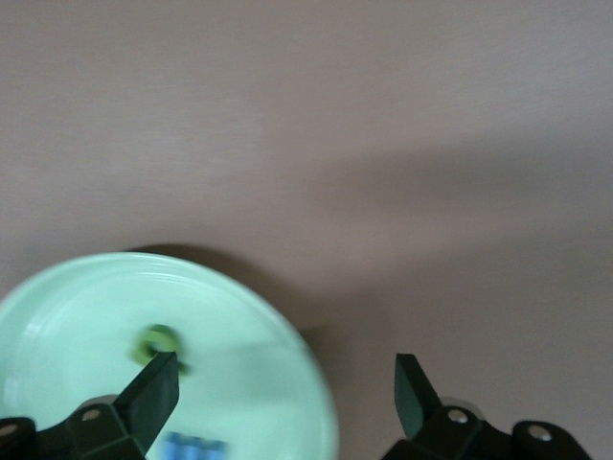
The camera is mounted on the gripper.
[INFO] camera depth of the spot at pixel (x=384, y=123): 188 mm
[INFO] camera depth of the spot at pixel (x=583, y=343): 204 mm
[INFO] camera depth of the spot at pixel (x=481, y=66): 181 mm
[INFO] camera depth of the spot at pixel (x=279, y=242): 202 mm
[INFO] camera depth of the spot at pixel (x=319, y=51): 183 mm
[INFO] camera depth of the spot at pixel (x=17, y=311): 194 mm
